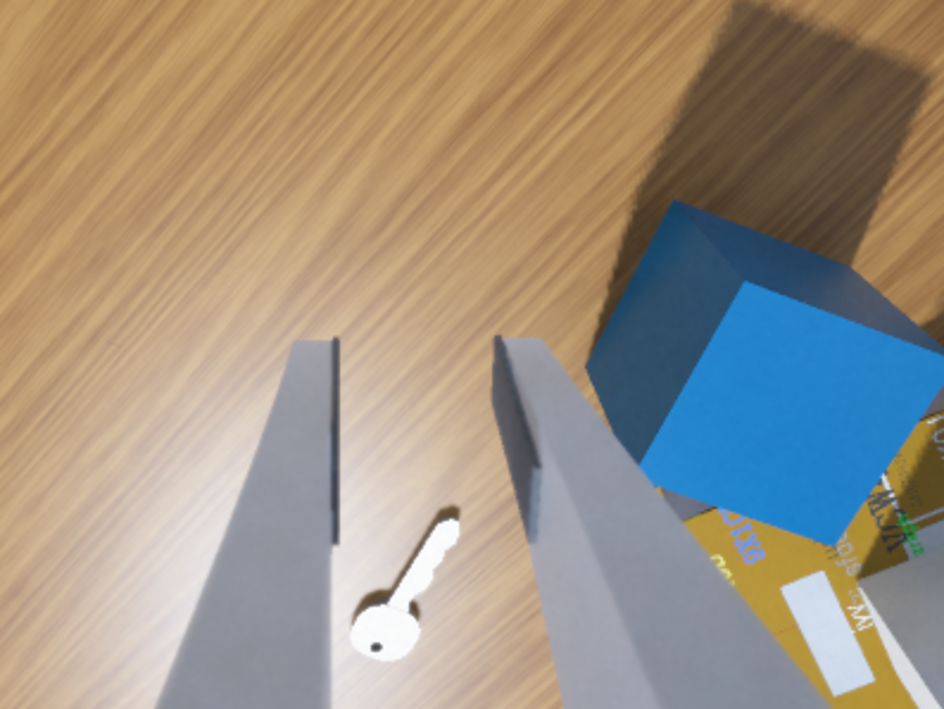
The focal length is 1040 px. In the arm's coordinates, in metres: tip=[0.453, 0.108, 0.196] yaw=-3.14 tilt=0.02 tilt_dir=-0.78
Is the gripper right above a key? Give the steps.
Key: pixel (395, 610)
Where the gripper would land: (391, 148)
Offset right in the picture ≈ 0.003 m
Offset up in the picture ≈ -0.135 m
Picture right, in the arm's axes = (cos(yaw), sin(yaw)) = (cos(-3.14), sin(-3.14)) = (-1.000, -0.002)
Picture up, in the arm's axes = (-sin(yaw), cos(yaw)) = (0.002, -1.000)
Move = offset right * picture right + offset up * picture up = 0.003 * (-1.000, -0.002) + (-0.135) * (0.002, -1.000) = (-0.003, 0.135) m
Target = tip + move = (0.453, 0.108) + (-0.003, 0.135) = (0.450, 0.243) m
Distance to move = sqrt((-0.003)^2 + 0.135^2) = 0.135 m
Lined up (within 0.02 m)? 0.135 >= 0.02, so no
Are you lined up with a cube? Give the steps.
Cube: pixel (762, 374)
Where the gripper would land: (391, 148)
Offset right in the picture ≈ 0.076 m
Offset up in the picture ≈ -0.034 m
Picture right, in the arm's axes = (cos(yaw), sin(yaw)) = (cos(-3.14), sin(-3.14)) = (-1.000, -0.002)
Picture up, in the arm's axes = (-sin(yaw), cos(yaw)) = (0.002, -1.000)
Move = offset right * picture right + offset up * picture up = 0.076 * (-1.000, -0.002) + (-0.034) * (0.002, -1.000) = (-0.076, 0.034) m
Target = tip + move = (0.453, 0.108) + (-0.076, 0.034) = (0.377, 0.142) m
Distance to move = sqrt((-0.076)^2 + 0.034^2) = 0.083 m
Lined up (within 0.02 m)? 0.083 >= 0.02, so no
